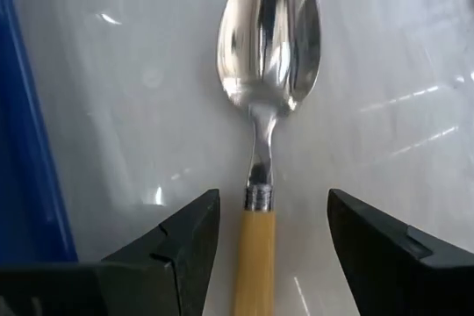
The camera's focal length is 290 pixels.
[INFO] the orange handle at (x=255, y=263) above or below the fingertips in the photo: Below.
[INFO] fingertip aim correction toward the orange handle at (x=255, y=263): 1.0 centimetres left, 2.2 centimetres down.
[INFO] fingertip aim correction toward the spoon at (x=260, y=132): 0.8 centimetres left, 2.3 centimetres up.
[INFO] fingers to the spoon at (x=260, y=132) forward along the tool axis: 2.0 centimetres.
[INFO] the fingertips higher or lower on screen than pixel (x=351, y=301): Higher.
